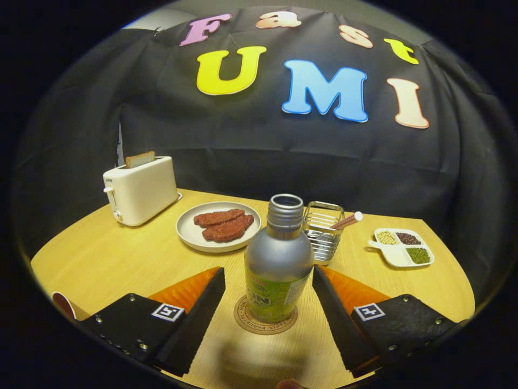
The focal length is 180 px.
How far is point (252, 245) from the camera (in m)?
0.13
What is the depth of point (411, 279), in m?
0.23
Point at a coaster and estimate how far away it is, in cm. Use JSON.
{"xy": [264, 328], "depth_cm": 17.3}
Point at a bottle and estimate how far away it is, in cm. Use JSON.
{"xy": [278, 259], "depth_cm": 11.8}
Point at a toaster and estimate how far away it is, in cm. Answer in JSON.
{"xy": [141, 188], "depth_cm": 38.2}
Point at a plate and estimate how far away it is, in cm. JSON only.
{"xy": [189, 232], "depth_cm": 36.9}
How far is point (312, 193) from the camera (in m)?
0.66
